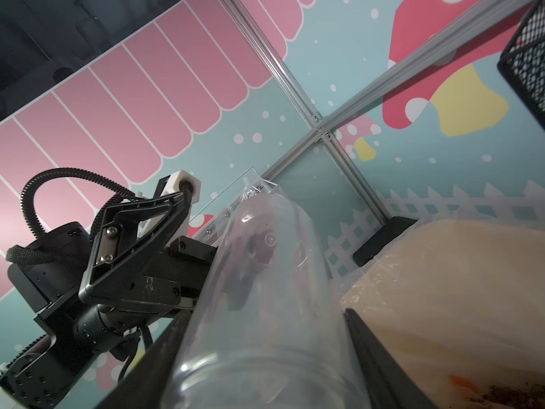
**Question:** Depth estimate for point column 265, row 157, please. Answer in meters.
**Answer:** Estimated at 0.688 m.

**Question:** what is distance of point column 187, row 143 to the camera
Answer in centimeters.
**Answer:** About 63.6 cm from the camera.

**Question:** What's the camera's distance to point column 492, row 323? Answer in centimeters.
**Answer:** Its depth is about 26.6 cm.

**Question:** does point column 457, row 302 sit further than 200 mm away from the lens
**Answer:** yes

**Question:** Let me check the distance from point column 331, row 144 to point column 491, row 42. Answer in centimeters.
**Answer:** Roughly 41.5 cm in a straight line.

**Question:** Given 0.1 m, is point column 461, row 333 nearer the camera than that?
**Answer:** no

